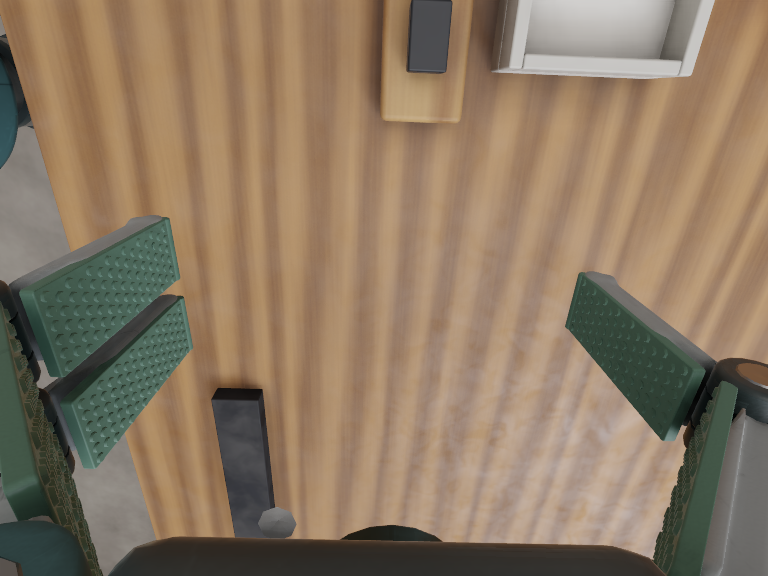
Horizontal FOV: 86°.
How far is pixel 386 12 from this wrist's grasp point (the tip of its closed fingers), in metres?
0.284

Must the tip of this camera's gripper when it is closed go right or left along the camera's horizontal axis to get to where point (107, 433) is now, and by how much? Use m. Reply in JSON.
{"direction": "left", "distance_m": 0.084}

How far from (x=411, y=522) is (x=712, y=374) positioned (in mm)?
652

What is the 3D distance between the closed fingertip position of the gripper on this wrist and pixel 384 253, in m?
0.296

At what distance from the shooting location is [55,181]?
43.2cm

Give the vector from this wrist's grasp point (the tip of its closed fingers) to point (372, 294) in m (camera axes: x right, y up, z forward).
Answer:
(-0.011, -0.005, 0.314)

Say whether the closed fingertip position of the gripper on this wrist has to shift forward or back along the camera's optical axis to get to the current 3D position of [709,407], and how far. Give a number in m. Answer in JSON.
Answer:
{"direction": "back", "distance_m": 0.076}

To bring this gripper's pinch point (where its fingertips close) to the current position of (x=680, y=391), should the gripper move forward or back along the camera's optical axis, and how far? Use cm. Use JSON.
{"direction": "back", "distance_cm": 6.0}

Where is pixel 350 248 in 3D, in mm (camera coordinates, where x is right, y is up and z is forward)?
(-38, 44, 466)

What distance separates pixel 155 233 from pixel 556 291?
44.5 cm

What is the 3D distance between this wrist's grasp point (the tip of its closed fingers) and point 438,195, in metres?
0.290

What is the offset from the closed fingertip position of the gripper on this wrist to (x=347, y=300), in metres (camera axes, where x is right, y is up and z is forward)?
(-0.041, -0.013, 0.317)

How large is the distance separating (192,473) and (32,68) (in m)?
0.531

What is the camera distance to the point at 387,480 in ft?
2.037

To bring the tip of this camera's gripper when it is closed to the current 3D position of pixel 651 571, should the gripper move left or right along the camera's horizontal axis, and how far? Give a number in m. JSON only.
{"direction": "right", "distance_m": 0.017}

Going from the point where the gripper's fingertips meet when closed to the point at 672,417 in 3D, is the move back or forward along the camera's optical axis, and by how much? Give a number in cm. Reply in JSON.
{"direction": "back", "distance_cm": 5.8}

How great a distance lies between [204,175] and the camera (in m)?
0.431

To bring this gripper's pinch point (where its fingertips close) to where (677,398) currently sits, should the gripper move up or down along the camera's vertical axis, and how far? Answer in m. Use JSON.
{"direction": "down", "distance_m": 0.029}

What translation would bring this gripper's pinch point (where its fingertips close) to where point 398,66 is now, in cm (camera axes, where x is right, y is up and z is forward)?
(1.5, 19.4, 18.3)

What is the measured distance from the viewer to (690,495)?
0.075m
